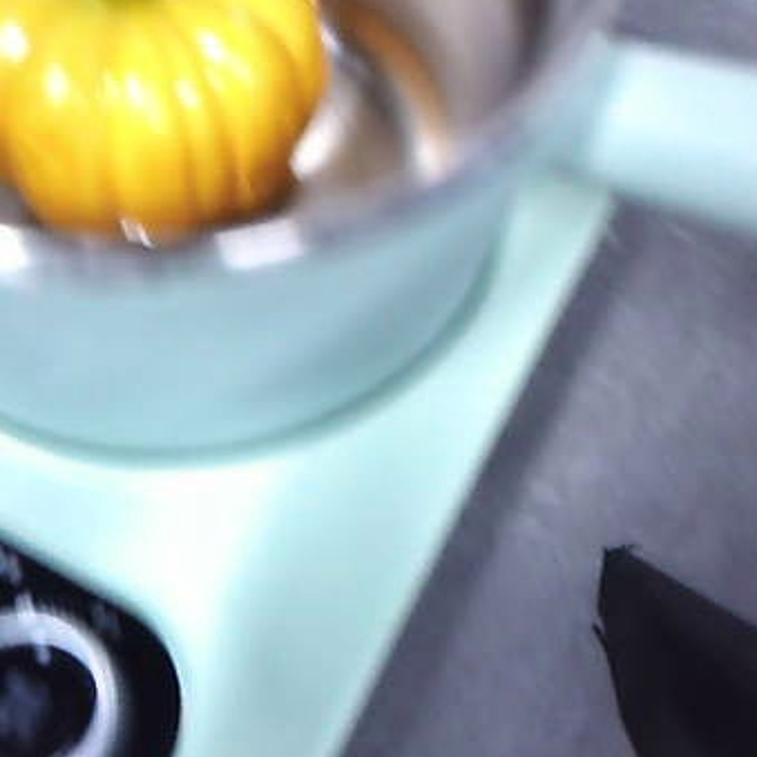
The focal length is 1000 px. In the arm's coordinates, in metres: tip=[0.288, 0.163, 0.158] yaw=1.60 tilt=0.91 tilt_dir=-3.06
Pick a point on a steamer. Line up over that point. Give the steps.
Steamer: pixel (206, 338)
Where the gripper would land: (293, 715)
Offset right in the picture ≈ -0.013 m
Offset up in the picture ≈ 0.044 m
Picture right, in the arm's axes = (cos(yaw), sin(yaw)) = (cos(1.60), sin(1.60)) = (-0.029, 1.000)
Picture up, in the arm's axes = (-sin(yaw), cos(yaw)) = (-1.000, -0.029)
Move = offset right × picture right + offset up × picture up = -0.013 × (-0.029, 1.000) + 0.044 × (-1.000, -0.029) = (-0.044, -0.014) m
New position = tip + move = (0.288, 0.163) + (-0.044, -0.014) = (0.244, 0.149) m
Length of the move = √((-0.044)² + (-0.014)²) = 0.046 m
Lined up before the move (within 0.02 m)? 0.046 ≥ 0.02, so no
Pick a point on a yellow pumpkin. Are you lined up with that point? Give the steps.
Yellow pumpkin: pixel (139, 48)
Where the gripper would land: (293, 715)
Offset right in the picture ≈ -0.029 m
Offset up in the picture ≈ 0.115 m
Picture right, in the arm's axes = (cos(yaw), sin(yaw)) = (cos(1.60), sin(1.60)) = (-0.029, 1.000)
Picture up, in the arm's axes = (-sin(yaw), cos(yaw)) = (-1.000, -0.029)
Move = offset right × picture right + offset up × picture up = -0.029 × (-0.029, 1.000) + 0.115 × (-1.000, -0.029) = (-0.114, -0.032) m
New position = tip + move = (0.288, 0.163) + (-0.114, -0.032) = (0.174, 0.131) m
Length of the move = √((-0.114)² + (-0.032)²) = 0.118 m
Lined up (within 0.02 m)? 0.118 ≥ 0.02, so no
